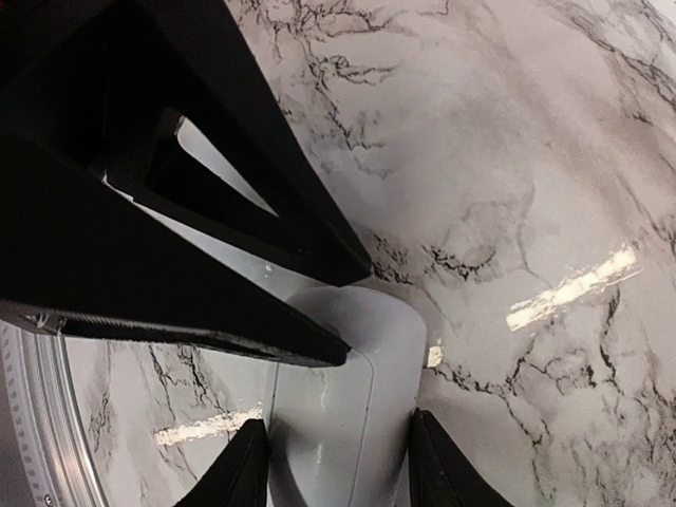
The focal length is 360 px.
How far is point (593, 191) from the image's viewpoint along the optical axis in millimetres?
89

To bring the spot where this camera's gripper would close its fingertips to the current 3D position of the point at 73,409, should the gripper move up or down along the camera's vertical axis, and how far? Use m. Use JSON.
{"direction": "down", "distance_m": 0.042}

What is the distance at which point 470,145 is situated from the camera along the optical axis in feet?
0.351

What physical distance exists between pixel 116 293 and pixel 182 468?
12.9 cm

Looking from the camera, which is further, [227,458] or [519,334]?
[519,334]

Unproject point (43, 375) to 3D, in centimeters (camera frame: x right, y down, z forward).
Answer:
(-19.1, 8.3, 18.1)

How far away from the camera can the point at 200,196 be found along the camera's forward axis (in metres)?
0.091

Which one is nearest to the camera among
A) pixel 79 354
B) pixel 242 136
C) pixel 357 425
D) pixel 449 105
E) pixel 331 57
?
pixel 242 136

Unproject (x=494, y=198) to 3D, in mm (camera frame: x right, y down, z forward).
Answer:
(50, -16, 101)

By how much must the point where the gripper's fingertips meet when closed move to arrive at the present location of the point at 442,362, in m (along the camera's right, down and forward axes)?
(0.030, -0.019, 0.005)

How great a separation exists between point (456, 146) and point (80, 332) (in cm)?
11.7

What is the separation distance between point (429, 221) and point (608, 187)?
0.196ft

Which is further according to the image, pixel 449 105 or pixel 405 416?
pixel 449 105

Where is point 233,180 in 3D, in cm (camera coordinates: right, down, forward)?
(-3.8, -2.8, 14.0)

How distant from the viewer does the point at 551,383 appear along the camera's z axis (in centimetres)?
8.6

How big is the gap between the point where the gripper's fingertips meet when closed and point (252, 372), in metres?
0.041

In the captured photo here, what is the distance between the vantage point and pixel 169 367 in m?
0.137

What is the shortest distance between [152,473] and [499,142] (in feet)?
0.640

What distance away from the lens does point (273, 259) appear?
0.097m

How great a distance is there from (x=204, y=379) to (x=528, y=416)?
0.114 metres

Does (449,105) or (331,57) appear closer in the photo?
(449,105)

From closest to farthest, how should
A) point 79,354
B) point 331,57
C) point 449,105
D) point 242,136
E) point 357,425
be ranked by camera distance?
point 242,136 < point 357,425 < point 449,105 < point 331,57 < point 79,354

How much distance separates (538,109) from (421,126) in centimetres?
4.0

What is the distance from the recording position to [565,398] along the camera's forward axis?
83 mm

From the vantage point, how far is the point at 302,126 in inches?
5.21

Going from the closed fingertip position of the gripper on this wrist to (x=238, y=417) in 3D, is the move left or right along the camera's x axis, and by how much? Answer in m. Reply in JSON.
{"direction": "left", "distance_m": 0.036}

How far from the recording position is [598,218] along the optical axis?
8.8 centimetres
